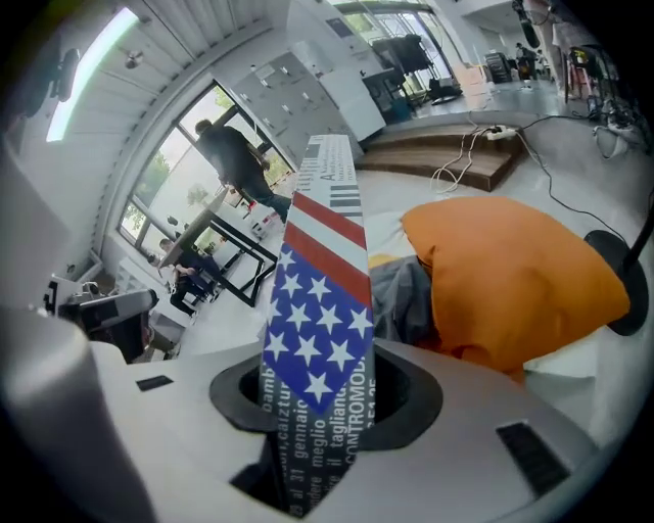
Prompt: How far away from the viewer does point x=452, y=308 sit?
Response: I'd say 0.17 meters.

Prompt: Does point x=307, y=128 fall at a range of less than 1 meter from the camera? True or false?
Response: false

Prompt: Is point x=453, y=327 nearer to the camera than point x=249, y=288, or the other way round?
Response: Point x=453, y=327 is closest.

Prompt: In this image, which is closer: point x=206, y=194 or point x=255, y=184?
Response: That's point x=255, y=184.

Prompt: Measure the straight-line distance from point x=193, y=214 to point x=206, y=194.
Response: It comes to 0.93 meters.

